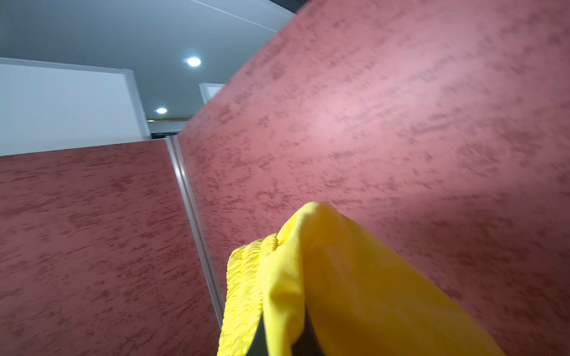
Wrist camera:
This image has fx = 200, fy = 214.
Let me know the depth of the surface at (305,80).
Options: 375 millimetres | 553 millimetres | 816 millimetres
375 millimetres
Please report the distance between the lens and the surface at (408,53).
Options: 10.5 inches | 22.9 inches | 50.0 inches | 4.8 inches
10.5 inches
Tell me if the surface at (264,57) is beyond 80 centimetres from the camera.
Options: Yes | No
No
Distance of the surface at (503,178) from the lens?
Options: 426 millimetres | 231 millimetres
231 millimetres
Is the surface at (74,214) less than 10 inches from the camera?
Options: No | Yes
No
